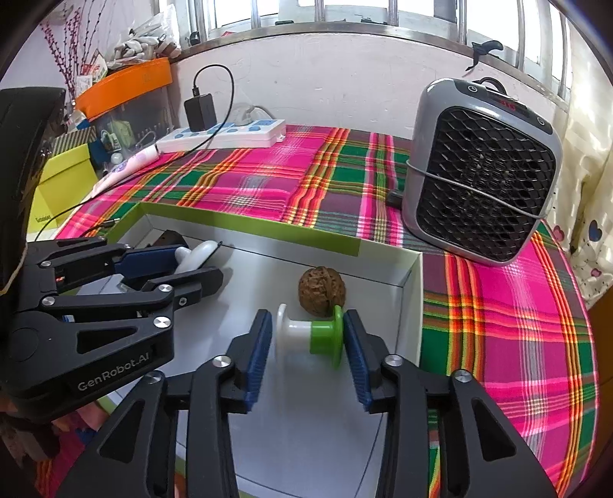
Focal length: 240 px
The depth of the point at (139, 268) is 12.6cm.
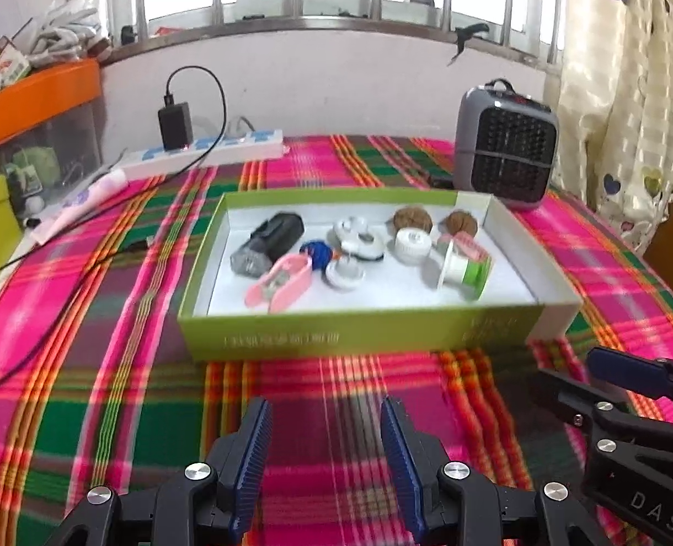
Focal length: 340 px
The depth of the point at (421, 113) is 59.7cm.
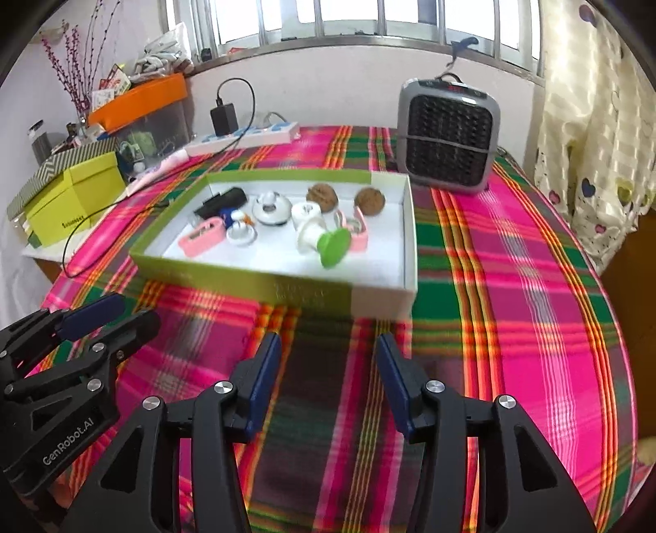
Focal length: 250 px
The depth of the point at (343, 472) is 10.1cm.
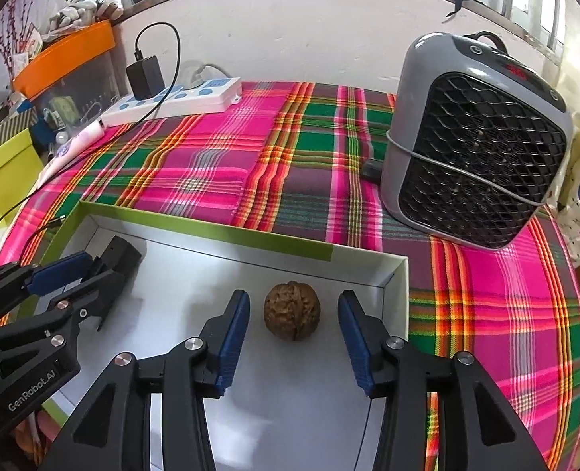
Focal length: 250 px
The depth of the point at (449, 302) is 12.7cm.
